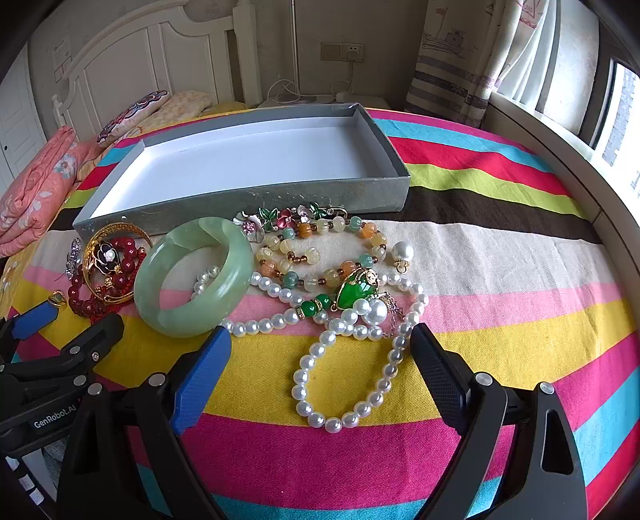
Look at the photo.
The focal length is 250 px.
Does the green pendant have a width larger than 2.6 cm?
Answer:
Nope
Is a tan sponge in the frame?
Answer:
Nope
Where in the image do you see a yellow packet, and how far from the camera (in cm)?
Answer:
The camera can't see the yellow packet from here.
